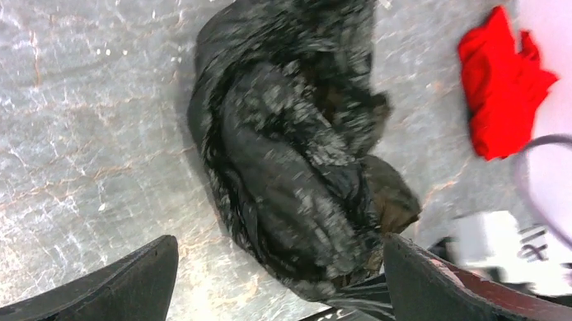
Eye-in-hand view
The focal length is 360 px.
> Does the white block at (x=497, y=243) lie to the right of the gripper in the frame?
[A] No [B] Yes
[B]
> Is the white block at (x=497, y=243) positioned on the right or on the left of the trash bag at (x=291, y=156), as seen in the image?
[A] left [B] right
[B]
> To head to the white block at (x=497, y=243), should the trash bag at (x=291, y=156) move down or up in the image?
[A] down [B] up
[A]
